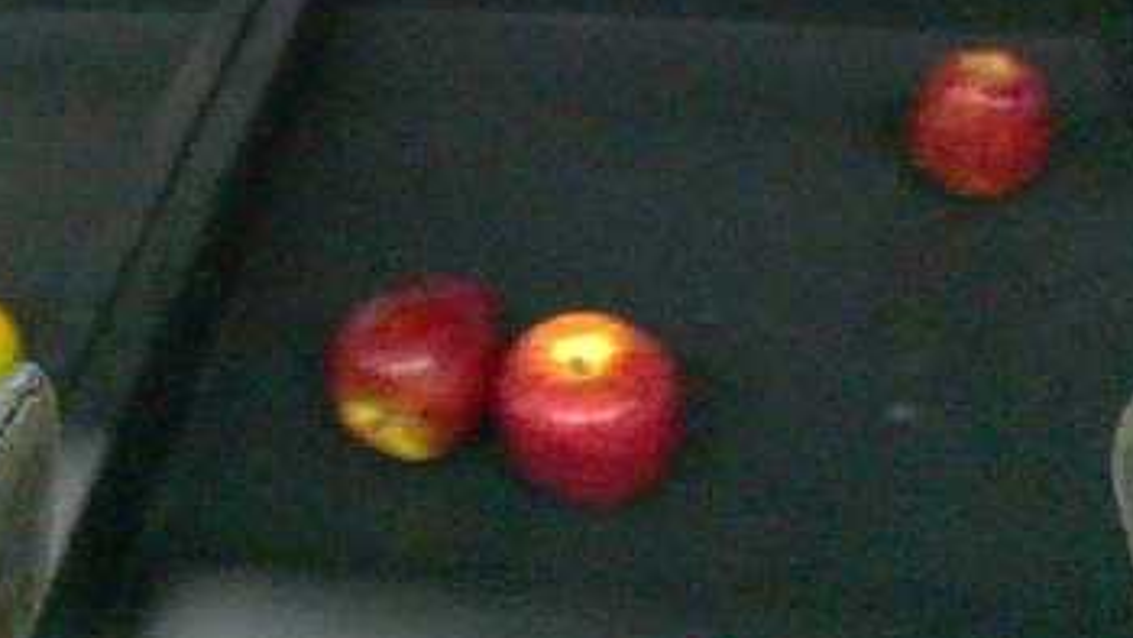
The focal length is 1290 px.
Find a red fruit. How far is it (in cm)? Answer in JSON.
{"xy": [590, 390], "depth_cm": 57.6}
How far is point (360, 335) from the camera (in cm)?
61.6
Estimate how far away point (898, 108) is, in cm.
87.0
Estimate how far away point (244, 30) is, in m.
0.832
